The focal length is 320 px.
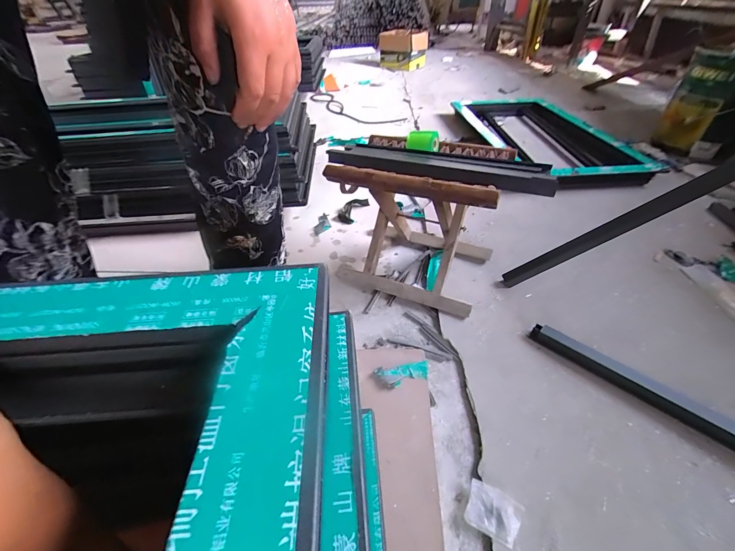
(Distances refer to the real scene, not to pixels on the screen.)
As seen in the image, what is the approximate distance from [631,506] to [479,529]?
210 millimetres

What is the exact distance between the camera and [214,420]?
131 mm

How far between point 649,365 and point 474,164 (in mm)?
547

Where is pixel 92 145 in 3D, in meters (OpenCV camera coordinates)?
(-0.669, -0.318, 0.784)

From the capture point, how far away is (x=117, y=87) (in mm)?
1672

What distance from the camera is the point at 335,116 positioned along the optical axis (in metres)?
1.981

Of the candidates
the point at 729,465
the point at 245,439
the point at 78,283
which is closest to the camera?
the point at 245,439

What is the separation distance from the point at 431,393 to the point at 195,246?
30.78 inches

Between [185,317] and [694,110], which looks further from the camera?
[694,110]

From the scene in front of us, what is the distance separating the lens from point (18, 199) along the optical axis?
1.214 ft

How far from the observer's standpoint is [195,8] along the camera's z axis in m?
0.268

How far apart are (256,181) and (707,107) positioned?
1569 mm

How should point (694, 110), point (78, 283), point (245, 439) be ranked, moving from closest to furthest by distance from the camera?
1. point (245, 439)
2. point (78, 283)
3. point (694, 110)

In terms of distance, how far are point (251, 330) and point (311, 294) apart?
0.038 meters

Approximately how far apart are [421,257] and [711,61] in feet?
4.504

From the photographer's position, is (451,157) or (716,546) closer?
(716,546)

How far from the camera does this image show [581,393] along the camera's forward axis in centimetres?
54.1

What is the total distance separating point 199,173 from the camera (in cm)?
41.4

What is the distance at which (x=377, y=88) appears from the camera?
2254 mm

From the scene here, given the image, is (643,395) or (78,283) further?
(643,395)

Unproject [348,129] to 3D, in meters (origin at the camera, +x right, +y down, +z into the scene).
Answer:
(-0.115, -0.889, 1.950)

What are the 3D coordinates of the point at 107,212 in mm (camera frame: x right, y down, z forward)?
(-719, -175, 890)

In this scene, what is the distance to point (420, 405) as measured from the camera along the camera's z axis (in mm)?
531
